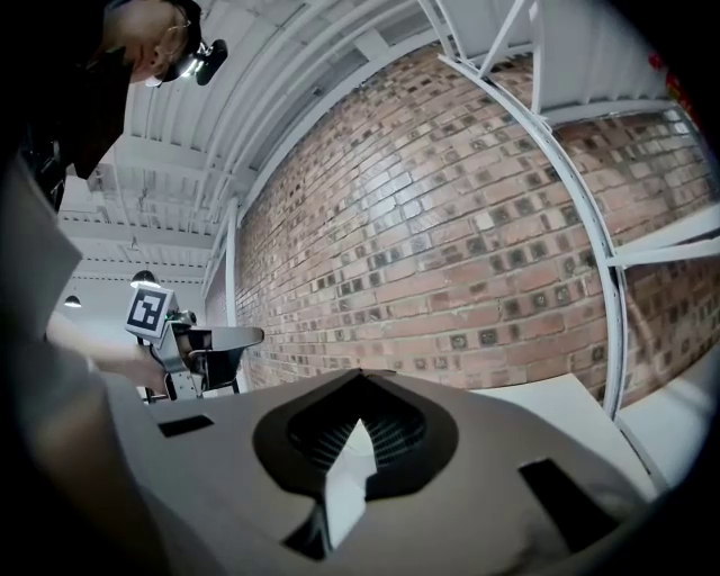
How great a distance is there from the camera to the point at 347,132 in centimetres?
72.1

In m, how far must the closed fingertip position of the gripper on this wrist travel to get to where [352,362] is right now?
0.604

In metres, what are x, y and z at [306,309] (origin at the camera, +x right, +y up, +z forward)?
(-0.279, -0.129, 0.844)

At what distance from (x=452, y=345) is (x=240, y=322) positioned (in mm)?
2017

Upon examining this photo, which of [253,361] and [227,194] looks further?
[227,194]

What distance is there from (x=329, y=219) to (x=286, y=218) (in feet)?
1.477

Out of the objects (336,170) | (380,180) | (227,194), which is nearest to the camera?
(380,180)

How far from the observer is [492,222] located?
0.377 meters

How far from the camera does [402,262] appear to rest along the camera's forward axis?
0.541 meters

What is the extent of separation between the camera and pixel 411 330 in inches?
20.21

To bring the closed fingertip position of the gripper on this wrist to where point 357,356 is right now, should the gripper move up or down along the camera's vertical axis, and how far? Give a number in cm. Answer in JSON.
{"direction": "down", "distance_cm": 22.8}

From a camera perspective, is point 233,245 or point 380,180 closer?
point 380,180

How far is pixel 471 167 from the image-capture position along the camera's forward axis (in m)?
0.398

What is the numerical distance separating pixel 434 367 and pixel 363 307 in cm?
31.6

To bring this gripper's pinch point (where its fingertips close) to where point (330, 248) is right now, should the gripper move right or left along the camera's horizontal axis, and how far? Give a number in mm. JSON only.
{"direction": "left", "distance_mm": 131}

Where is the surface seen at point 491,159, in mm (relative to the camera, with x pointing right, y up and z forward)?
(388, 375, 360)

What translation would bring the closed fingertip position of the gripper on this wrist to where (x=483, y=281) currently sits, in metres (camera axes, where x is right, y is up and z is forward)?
(0.332, 0.061, 0.288)

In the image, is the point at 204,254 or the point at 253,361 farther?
the point at 204,254

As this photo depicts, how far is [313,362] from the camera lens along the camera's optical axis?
806mm

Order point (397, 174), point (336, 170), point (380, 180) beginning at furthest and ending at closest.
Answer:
1. point (336, 170)
2. point (380, 180)
3. point (397, 174)

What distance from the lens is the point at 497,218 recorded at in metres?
0.367

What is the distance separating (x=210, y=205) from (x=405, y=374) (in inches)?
108.24

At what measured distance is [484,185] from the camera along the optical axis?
1.252 feet

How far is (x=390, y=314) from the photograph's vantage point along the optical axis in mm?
558

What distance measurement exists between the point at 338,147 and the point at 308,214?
396 mm

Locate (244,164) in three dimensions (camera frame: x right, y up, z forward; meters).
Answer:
(-1.429, 1.481, 1.586)

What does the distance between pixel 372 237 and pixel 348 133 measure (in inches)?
25.27
